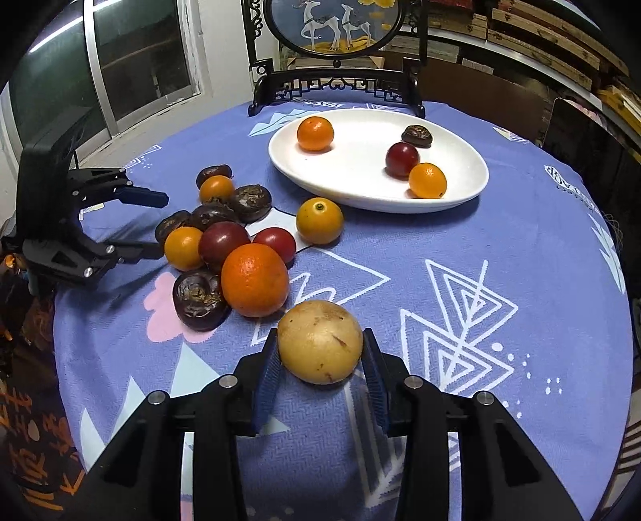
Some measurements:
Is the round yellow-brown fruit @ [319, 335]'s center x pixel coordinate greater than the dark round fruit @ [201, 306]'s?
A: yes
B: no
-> A
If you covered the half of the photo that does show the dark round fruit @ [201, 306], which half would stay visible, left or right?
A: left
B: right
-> B
